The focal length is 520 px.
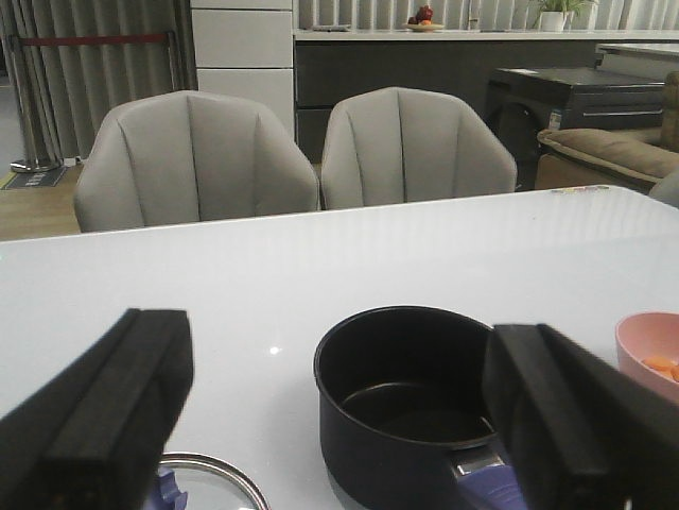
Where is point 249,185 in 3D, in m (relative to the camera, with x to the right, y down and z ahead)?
(-0.203, -0.103, 1.165)

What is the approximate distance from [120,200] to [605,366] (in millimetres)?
1079

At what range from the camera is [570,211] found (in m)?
0.973

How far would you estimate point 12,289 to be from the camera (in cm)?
68.8

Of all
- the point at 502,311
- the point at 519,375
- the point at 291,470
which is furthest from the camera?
the point at 502,311

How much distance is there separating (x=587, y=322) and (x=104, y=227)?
0.853 metres

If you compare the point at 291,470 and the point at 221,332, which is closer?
the point at 291,470

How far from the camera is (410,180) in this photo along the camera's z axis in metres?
1.305

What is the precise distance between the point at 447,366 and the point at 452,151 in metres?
0.864

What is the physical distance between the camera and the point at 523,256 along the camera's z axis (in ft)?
2.624

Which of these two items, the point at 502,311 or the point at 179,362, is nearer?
the point at 179,362

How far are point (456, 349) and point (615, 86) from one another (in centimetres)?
185.6

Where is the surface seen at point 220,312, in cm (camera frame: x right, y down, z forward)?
(-14.9, 10.1, 64.4)

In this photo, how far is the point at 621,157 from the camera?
5.426ft

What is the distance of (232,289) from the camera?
696 mm

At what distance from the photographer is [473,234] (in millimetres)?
872

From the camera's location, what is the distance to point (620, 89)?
1.967m

